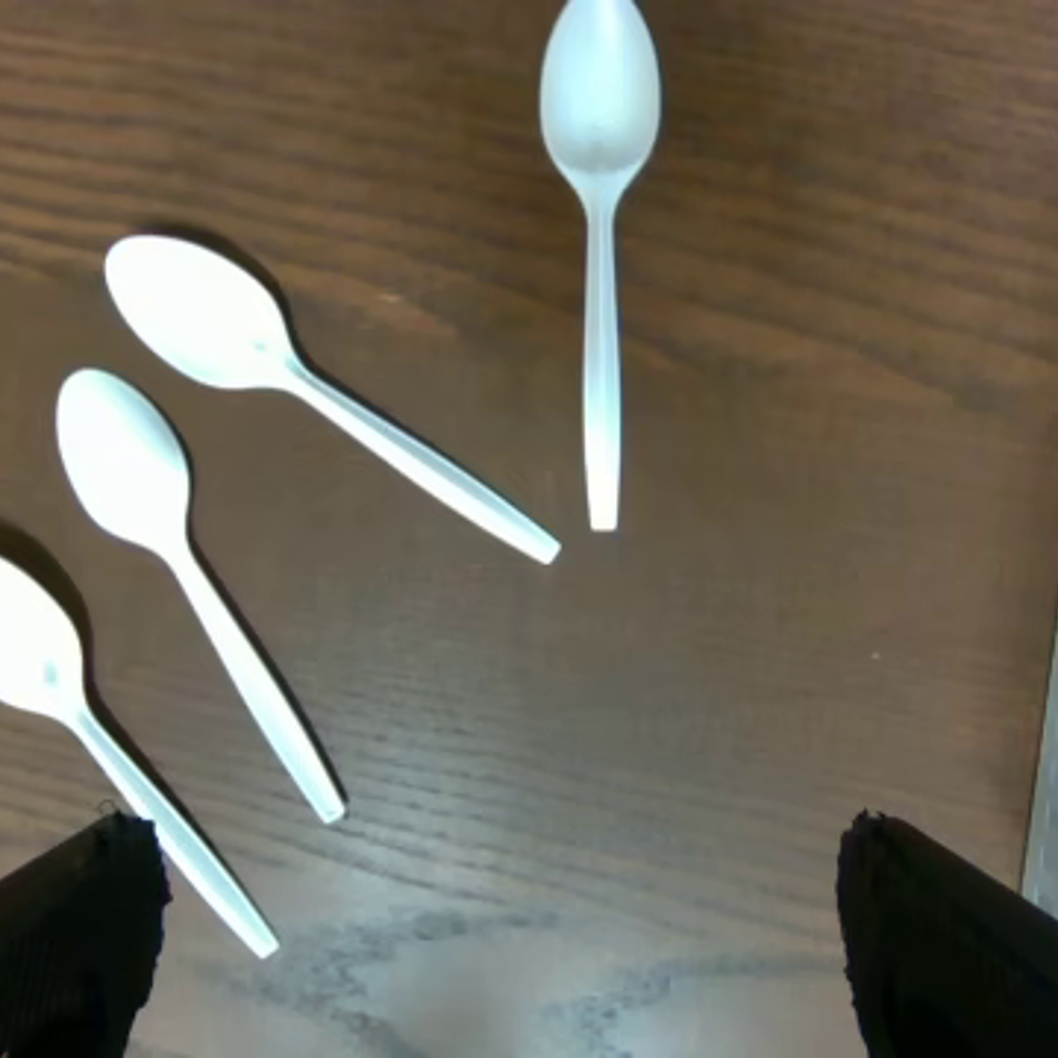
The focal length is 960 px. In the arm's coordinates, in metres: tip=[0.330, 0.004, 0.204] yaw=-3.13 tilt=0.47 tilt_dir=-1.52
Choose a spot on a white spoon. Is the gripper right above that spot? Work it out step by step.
White spoon: at (603, 60)
Spot straight below the gripper: (498, 642)
Offset right in the picture ≈ 0.032 m
Offset up in the picture ≈ 0.182 m
Picture right, in the arm's axes = (cos(yaw), sin(yaw)) = (cos(-3.13), sin(-3.13)) = (-1.000, -0.012)
Picture up, in the arm's axes = (-sin(yaw), cos(yaw)) = (0.012, -1.000)
Move = offset right · picture right + offset up · picture up = 0.032 · (-1.000, -0.012) + 0.182 · (0.012, -1.000) = (-0.030, -0.182) m
New position = tip + move = (0.330, 0.004) + (-0.030, -0.182) = (0.300, -0.178) m
Length of the move = √((-0.030)² + (-0.182)²) = 0.184 m
Lined up (within 0.02 m)? 0.184 ≥ 0.02, so no
